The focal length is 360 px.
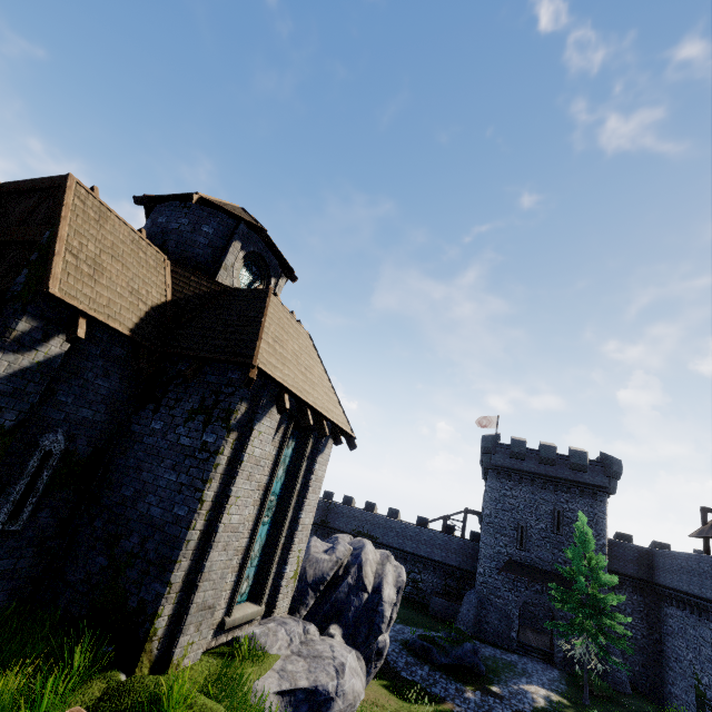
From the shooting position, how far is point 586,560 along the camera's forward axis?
24.3 metres

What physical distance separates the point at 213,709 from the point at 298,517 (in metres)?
5.27

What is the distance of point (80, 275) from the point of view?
7.40 m

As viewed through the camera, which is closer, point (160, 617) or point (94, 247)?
point (160, 617)

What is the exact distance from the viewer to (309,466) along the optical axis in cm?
1145

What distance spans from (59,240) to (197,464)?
5342 mm

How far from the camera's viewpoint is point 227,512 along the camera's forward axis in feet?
25.3

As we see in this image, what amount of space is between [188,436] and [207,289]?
5144 millimetres

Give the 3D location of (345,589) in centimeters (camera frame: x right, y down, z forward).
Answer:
(-37, 815, 1245)

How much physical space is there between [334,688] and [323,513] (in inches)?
1360

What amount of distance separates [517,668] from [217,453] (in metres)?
29.9

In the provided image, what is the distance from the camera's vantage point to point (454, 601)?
109 ft

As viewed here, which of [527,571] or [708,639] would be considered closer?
[708,639]

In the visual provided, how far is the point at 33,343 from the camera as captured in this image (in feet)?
21.9

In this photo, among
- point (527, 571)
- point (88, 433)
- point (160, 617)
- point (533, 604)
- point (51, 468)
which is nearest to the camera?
point (160, 617)

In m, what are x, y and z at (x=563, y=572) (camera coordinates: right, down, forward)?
(14.07, 14.67, 24.14)

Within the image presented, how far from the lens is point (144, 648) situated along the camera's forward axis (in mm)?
6336

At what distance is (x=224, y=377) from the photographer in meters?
8.34

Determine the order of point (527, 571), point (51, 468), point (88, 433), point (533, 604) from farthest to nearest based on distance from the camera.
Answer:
point (533, 604), point (527, 571), point (88, 433), point (51, 468)

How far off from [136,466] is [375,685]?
16.6 meters

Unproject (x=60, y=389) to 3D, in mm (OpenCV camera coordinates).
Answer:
(-6090, 700, 7340)

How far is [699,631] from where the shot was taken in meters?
23.9

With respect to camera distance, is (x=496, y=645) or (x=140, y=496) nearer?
(x=140, y=496)
